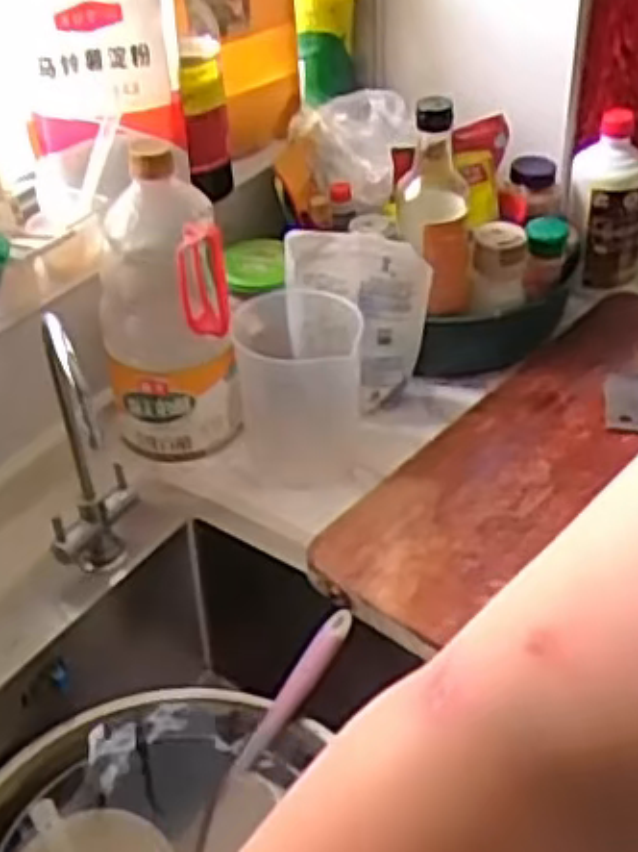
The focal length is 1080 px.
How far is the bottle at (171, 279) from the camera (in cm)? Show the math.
Endpoints: (147, 138), (177, 461)
True size ≈ 26.5 cm
Size in the image = √((177 - 147)² + (461 - 138)²) = 324 px
Distance from the camera = focal length · true size / size in the image = 1080 · 26.5 / 324 = 88.3 cm
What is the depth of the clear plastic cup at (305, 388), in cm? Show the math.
Endpoints: (296, 288), (296, 488)
True size ≈ 17.5 cm
Size in the image = 488 - 288 = 200 px
Distance from the camera = focal length · true size / size in the image = 1080 · 17.5 / 200 = 94.5 cm
